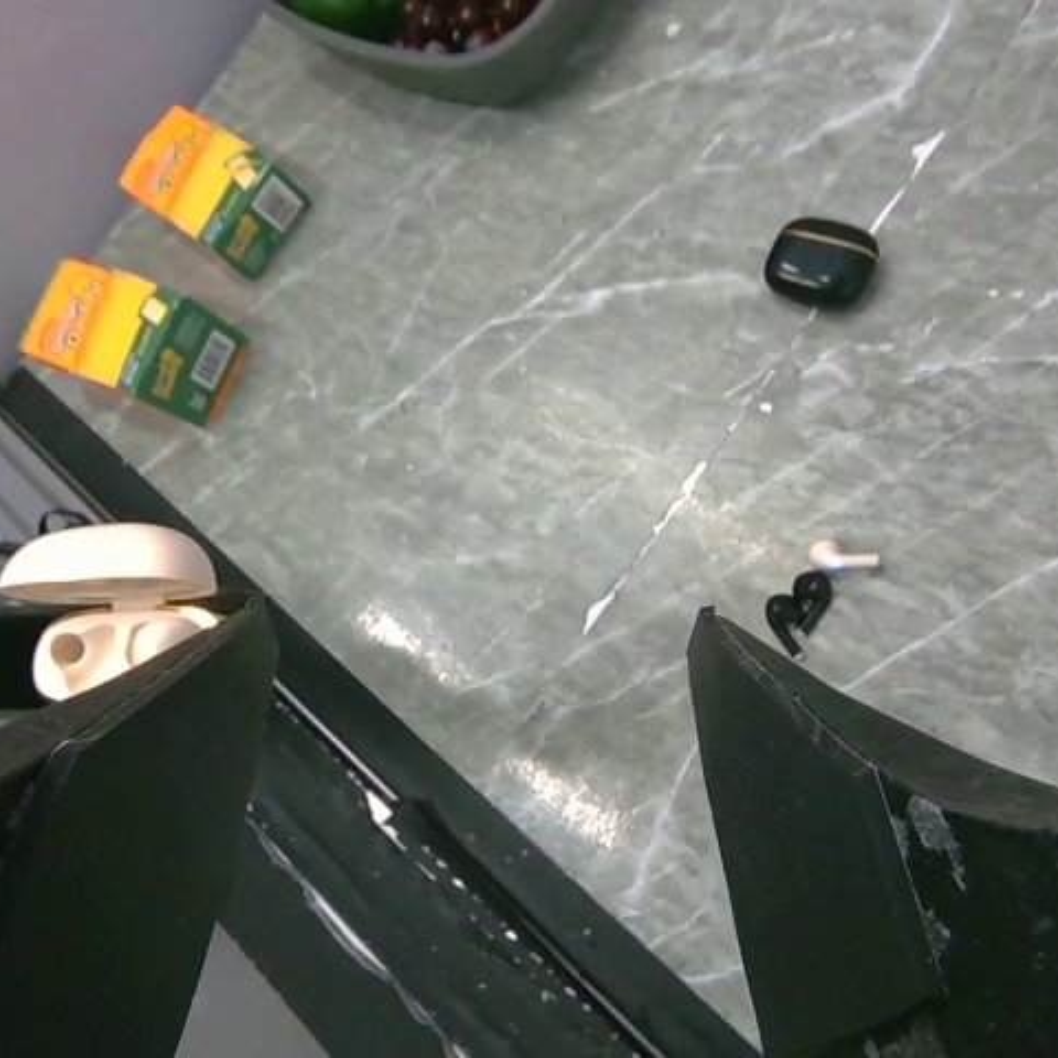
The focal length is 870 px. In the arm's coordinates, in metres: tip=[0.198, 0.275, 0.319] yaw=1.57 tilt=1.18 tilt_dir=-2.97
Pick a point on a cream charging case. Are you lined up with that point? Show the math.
Cream charging case: pixel (126, 571)
Going straight down, the gripper lands at: (743, 718)
Gap right in the picture ≈ -0.080 m
Gap up in the picture ≈ 0.016 m
Picture right, in the arm's axes = (cos(yaw), sin(yaw)) = (cos(1.57), sin(1.57)) = (0.001, 1.000)
Picture up, in the arm's axes = (-sin(yaw), cos(yaw)) = (-1.000, 0.001)
Move = gap right * picture right + gap up * picture up = -0.080 * (0.001, 1.000) + 0.016 * (-1.000, 0.001) = (-0.016, -0.080) m
Goal = tip + move = (0.198, 0.275) + (-0.016, -0.080) = (0.182, 0.195) m
Length of the move = sqrt((-0.016)^2 + (-0.080)^2) = 0.082 m
Lined up (within 0.02 m)? 0.082 >= 0.02, so no
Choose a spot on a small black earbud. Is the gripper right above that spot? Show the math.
Small black earbud: pixel (812, 589)
Going straight down, the gripper lands at: (743, 718)
Gap right in the picture ≈ 0.037 m
Gap up in the picture ≈ 0.060 m
Picture right, in the arm's axes = (cos(yaw), sin(yaw)) = (cos(1.57), sin(1.57)) = (0.001, 1.000)
Picture up, in the arm's axes = (-sin(yaw), cos(yaw)) = (-1.000, 0.001)
Move = gap right * picture right + gap up * picture up = 0.037 * (0.001, 1.000) + 0.060 * (-1.000, 0.001) = (-0.060, 0.037) m
Goal = tip + move = (0.198, 0.275) + (-0.060, 0.037) = (0.138, 0.312) m
Length of the move = sqrt((-0.060)^2 + 0.037^2) = 0.070 m
Lined up (within 0.02 m)? 0.070 >= 0.02, so no
